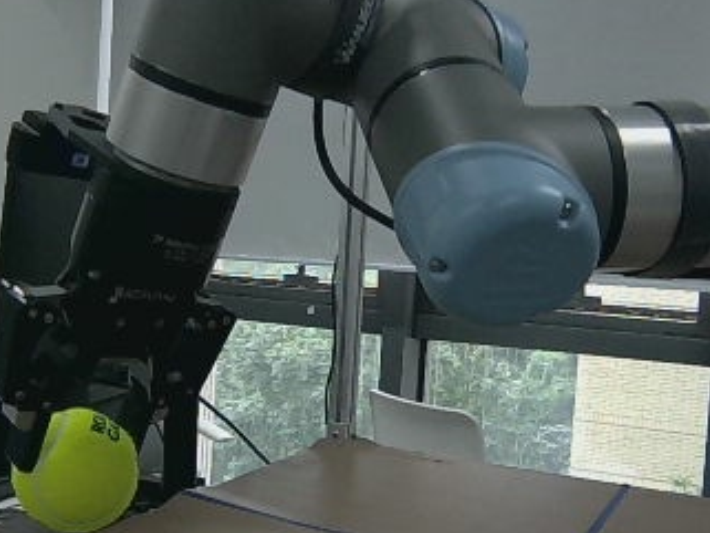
Looking through the camera, pixel column 182, row 109 is about 18.8 in away.
Looking through the camera, pixel column 379, row 98 is about 18.3 in away.
Looking through the camera, pixel column 662, row 516 is about 44.8 in away.
Looking through the camera, pixel column 430, row 195 is about 16.1 in away.
Looking through the camera, pixel column 326, row 529 is about 39.5 in away.
Looking through the camera, pixel column 147, row 239 is about 20.0 in away.
The distance from the camera to pixel column 399, row 74 is 18.0 in.
